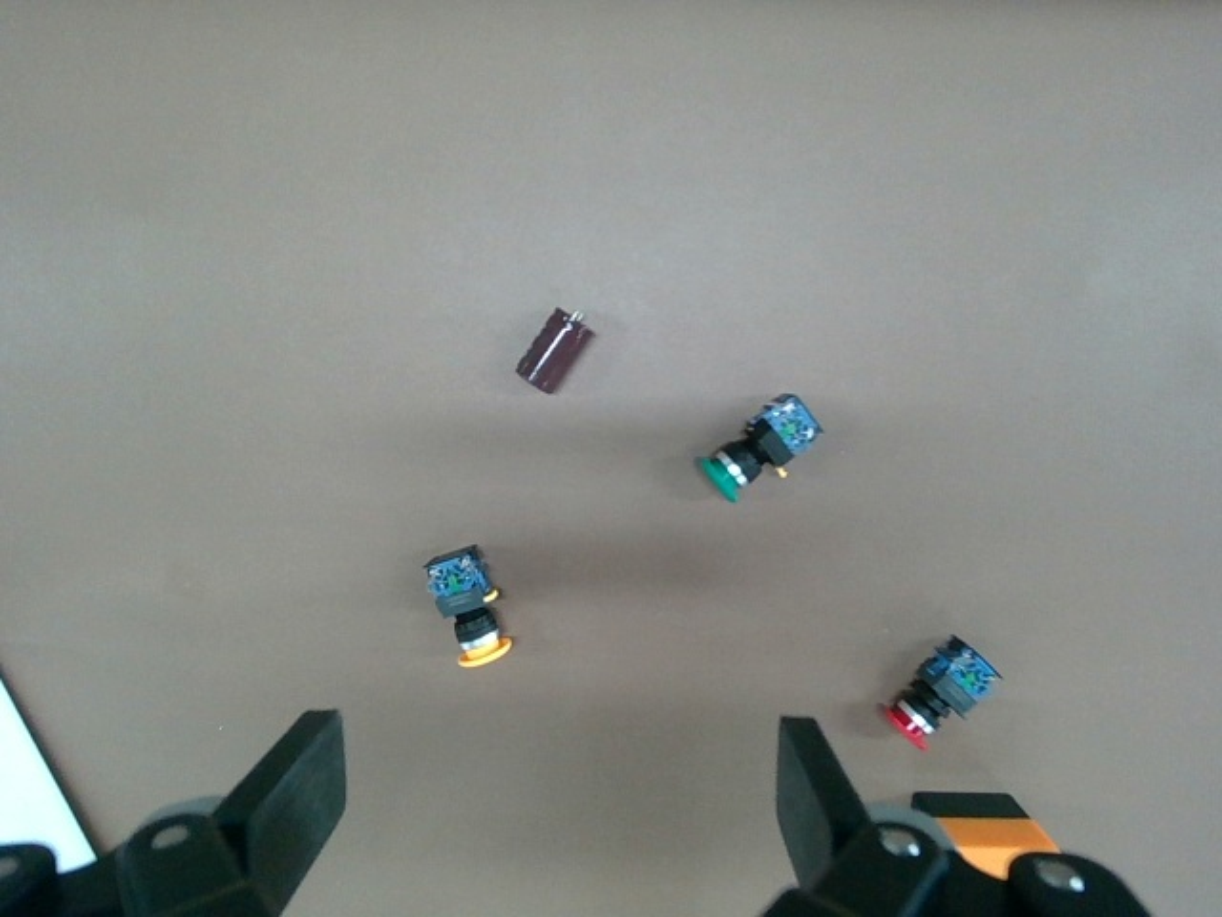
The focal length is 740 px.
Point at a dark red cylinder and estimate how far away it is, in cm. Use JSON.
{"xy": [554, 354], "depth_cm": 48.2}
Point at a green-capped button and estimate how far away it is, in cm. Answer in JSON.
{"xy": [755, 449], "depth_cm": 49.5}
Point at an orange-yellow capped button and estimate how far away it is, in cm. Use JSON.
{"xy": [470, 618], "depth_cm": 51.3}
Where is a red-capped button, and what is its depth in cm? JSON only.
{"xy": [942, 690], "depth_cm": 51.5}
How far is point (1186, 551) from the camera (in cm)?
52.3
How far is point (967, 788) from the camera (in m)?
0.555
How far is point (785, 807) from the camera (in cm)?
13.7
